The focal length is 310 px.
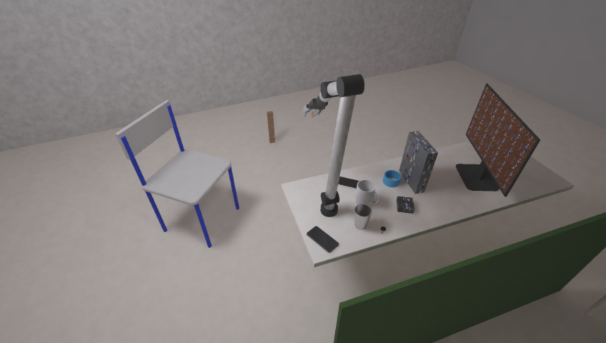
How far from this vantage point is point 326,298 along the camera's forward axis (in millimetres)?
1856

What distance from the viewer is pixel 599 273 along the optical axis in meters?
1.978

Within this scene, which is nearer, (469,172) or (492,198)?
(492,198)

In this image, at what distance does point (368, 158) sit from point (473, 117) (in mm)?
1202

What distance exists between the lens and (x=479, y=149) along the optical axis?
1684 millimetres

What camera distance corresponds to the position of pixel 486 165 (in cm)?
161.7

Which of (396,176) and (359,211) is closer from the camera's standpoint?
(359,211)

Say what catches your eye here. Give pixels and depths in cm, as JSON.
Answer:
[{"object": "mug", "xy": [366, 195], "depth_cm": 149.9}, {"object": "box", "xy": [405, 204], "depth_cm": 152.7}, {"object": "phone", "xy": [322, 239], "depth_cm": 139.4}]

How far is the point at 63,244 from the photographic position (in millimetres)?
2163

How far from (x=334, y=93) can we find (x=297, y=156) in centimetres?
176.3

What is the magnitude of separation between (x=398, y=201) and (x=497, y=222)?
1.254m

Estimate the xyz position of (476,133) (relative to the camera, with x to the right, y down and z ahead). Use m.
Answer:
(0.969, -0.214, 1.727)

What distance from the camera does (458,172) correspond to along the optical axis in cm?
175.8

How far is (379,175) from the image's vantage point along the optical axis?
1.741 metres

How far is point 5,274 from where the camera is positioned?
78.19 inches

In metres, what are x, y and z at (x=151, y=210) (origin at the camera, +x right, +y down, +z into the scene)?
(-1.181, 0.303, 2.402)

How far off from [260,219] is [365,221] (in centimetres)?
112.0
